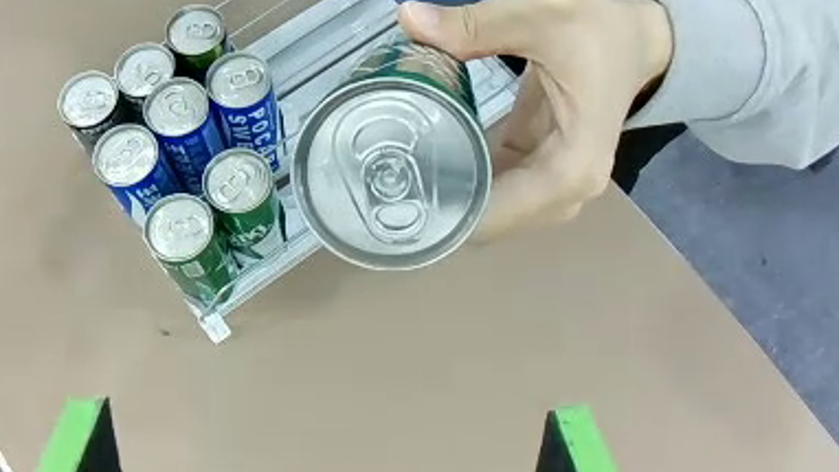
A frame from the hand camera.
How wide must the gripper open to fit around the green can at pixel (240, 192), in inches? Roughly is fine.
2 in or so.

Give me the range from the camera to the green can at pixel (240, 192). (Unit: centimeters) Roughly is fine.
57 cm.

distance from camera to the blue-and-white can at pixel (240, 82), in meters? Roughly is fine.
Looks like 0.60 m.

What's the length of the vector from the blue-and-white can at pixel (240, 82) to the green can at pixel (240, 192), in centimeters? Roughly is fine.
~9 cm

